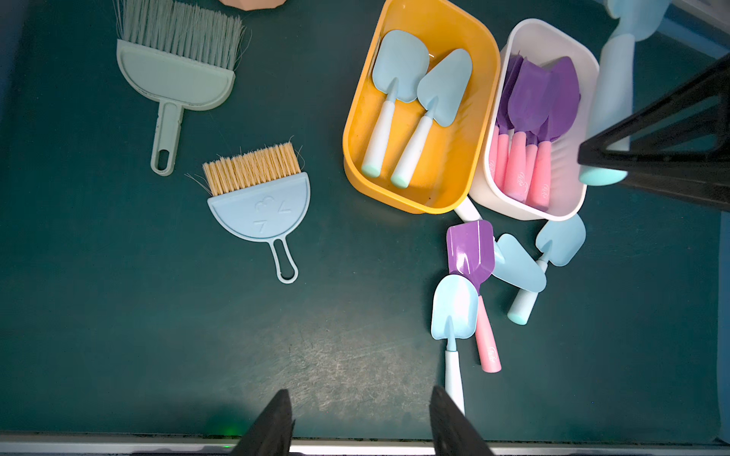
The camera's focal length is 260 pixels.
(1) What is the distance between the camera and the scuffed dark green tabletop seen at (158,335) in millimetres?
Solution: 293
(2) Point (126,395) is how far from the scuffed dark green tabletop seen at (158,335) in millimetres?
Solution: 67
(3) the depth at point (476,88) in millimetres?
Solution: 344
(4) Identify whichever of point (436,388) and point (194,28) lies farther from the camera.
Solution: point (194,28)
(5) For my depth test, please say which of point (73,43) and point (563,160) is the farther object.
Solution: point (563,160)
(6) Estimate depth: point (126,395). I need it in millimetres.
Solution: 285
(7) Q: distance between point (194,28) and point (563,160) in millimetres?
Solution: 521
